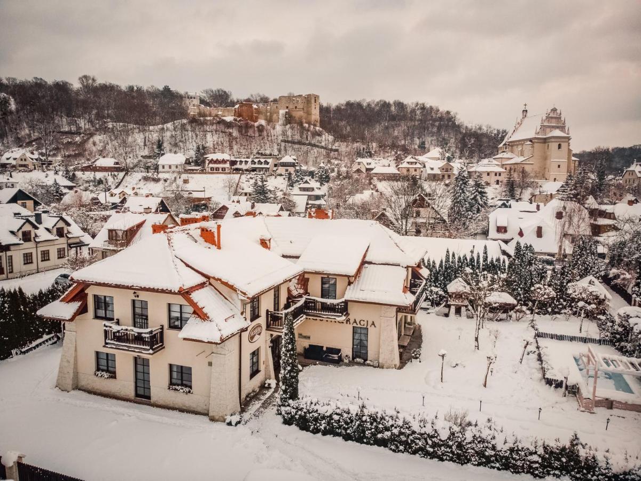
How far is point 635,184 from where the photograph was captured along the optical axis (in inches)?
1388

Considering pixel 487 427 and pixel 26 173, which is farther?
pixel 26 173

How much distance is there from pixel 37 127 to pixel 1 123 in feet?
138

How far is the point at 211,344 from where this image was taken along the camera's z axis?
12278 mm

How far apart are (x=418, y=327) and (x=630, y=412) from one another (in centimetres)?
970

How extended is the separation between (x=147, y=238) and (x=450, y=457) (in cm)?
1154

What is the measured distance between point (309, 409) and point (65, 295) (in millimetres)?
9079

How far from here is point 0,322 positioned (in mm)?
15755

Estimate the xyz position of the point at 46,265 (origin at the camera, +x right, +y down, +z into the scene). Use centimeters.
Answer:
(-2235, 207, 3173)

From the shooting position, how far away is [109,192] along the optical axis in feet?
222

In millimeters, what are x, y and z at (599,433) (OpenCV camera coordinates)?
(8270, 5718, 11577)

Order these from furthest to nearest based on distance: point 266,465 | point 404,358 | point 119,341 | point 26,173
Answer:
point 26,173
point 404,358
point 119,341
point 266,465

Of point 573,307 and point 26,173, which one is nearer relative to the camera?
point 573,307

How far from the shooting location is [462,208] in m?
48.5

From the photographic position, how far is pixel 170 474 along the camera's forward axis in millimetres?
9872

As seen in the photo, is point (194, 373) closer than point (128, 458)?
No

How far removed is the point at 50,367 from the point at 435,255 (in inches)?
968

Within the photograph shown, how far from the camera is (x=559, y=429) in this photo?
11756mm

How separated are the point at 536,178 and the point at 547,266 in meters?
49.5

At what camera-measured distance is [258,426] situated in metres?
11.9

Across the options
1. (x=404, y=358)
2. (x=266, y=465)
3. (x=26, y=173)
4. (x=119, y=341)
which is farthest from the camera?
(x=26, y=173)

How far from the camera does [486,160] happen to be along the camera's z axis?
251 feet

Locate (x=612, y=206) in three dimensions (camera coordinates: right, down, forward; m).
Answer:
(29.19, -3.44, 38.93)
